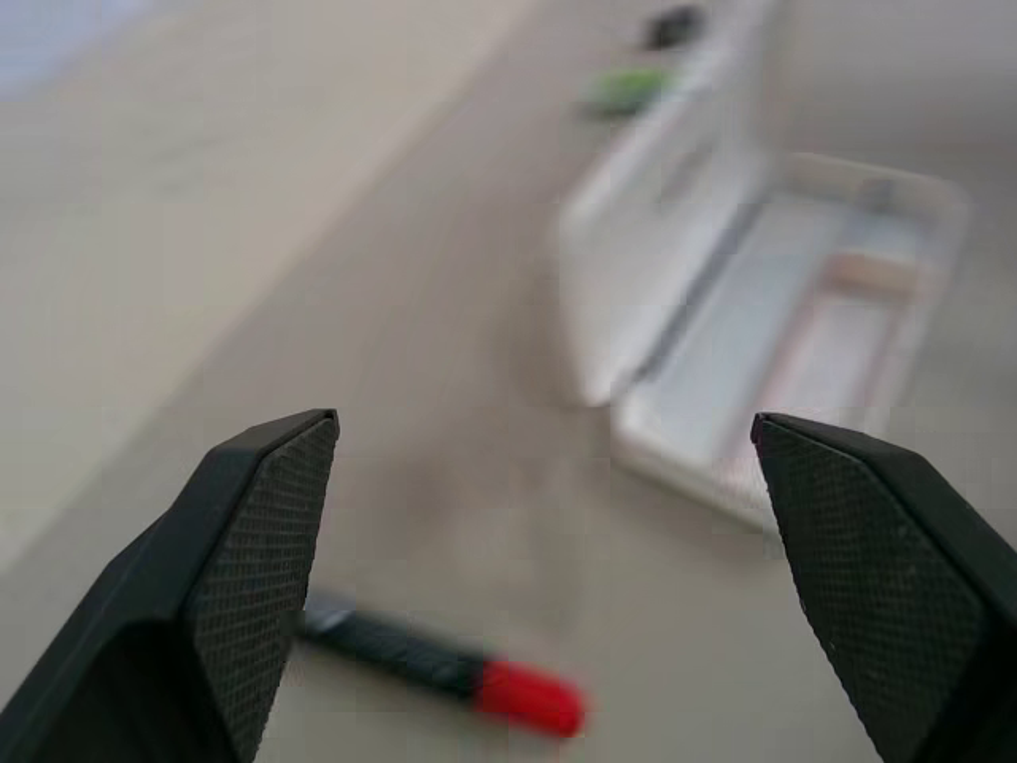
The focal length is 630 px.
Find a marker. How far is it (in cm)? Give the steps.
Pixel: (514, 692)
Opposite edges: (434, 689), (450, 645)
Apparent size = sqrt((450 - 434)^2 + (689 - 645)^2) = 47 px
True size ≈ 1.5 cm
Depth = focal length * true size / apparent size = 630 * 1.5 / 47 = 20.1 cm
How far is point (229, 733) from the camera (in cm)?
6.3
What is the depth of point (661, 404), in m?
0.263
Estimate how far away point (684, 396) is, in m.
0.264
